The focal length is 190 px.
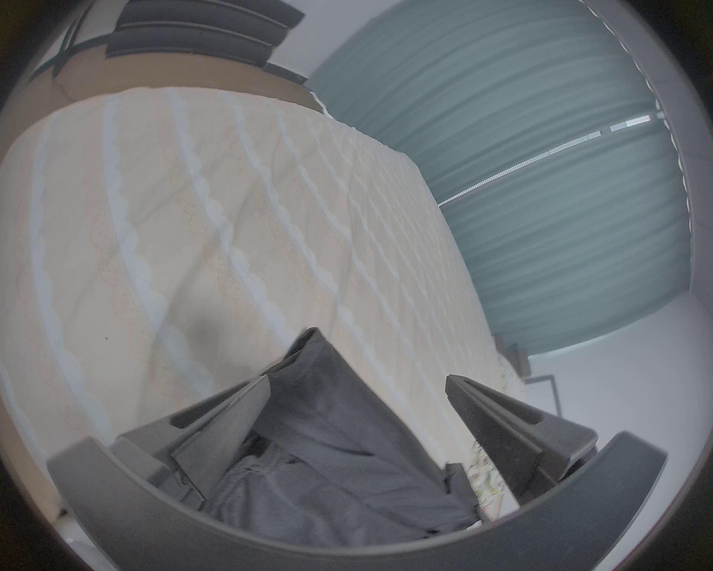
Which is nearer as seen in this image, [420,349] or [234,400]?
[234,400]

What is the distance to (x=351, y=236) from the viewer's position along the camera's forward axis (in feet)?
0.94

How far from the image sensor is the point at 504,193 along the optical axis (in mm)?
1068

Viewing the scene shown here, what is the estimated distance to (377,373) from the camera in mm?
237

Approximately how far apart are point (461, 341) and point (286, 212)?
61.1 centimetres

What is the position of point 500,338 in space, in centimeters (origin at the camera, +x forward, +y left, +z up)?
(156.4, -141.3, -51.4)

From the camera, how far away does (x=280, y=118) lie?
9.37 inches

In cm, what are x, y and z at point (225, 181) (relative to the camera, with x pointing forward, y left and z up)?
(15.8, 13.2, 10.6)

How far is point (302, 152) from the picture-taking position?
263mm

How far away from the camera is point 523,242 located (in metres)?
1.14

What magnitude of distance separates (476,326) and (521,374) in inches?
45.98

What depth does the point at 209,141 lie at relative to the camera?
0.15 metres

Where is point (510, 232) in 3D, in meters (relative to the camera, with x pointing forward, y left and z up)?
(1.165, -1.149, 0.393)

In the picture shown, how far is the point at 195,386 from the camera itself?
0.322ft

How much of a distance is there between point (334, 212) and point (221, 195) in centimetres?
16.1

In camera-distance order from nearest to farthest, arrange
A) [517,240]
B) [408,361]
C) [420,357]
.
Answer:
[408,361] → [420,357] → [517,240]

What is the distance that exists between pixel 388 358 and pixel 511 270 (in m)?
1.59

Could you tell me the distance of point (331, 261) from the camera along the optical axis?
239mm

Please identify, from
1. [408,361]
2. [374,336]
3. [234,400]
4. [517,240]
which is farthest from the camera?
[517,240]

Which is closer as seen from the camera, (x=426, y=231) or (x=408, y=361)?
(x=408, y=361)

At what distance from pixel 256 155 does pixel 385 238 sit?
0.26 metres

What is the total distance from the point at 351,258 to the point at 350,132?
16.14 inches

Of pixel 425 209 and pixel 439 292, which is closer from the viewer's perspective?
pixel 439 292
